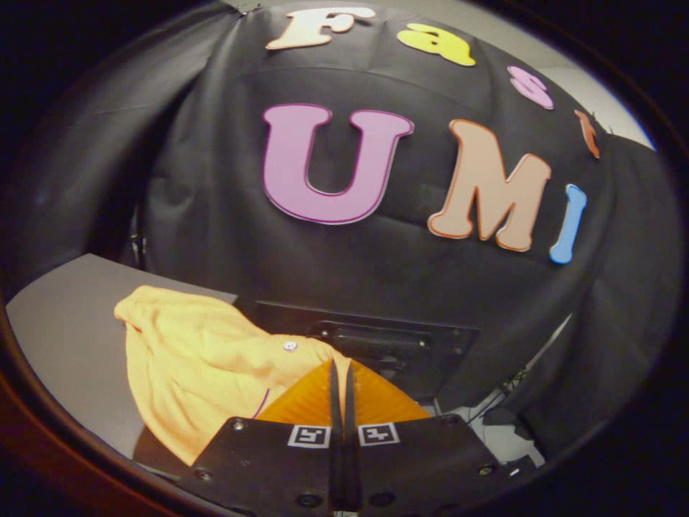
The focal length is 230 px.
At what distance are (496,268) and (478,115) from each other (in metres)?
0.45

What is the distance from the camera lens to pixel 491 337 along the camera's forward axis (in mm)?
624

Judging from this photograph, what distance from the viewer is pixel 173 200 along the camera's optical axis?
468 millimetres

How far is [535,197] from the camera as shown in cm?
42.9

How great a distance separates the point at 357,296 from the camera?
56.0cm

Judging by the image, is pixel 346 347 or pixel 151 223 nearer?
pixel 346 347

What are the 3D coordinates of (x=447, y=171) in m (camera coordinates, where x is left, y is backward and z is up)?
(-0.212, -0.425, 0.208)

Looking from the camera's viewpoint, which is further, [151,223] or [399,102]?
[151,223]

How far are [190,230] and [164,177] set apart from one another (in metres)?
0.18

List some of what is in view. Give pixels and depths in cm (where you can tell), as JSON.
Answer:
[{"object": "dark box", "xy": [382, 345], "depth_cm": 30.2}, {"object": "grey table", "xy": [67, 330]}, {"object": "black cloth wall", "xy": [204, 215], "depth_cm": 49.5}, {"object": "yellow shirt", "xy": [195, 367]}]

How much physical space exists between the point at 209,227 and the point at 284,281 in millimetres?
247

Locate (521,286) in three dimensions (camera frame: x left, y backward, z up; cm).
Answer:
(-52.4, -55.0, -9.0)

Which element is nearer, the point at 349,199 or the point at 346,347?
the point at 346,347

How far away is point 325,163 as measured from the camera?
0.45m

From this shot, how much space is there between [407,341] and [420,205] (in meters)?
0.31

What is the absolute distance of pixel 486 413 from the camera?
1.00m

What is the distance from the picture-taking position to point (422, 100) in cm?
37.2

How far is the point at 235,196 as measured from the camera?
481 millimetres
